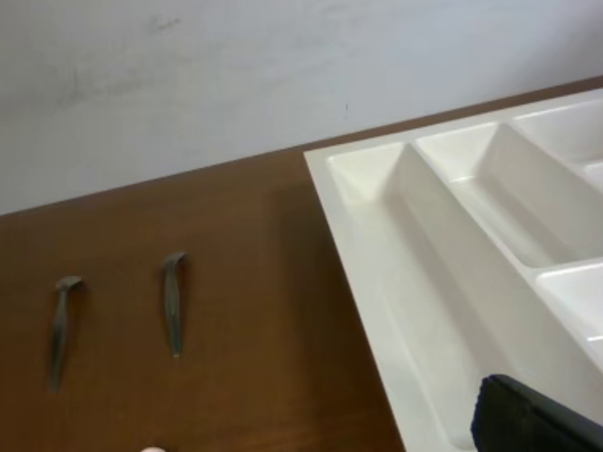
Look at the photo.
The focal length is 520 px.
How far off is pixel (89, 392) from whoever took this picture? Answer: Around 330 mm.
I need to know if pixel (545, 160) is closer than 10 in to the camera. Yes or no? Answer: No.
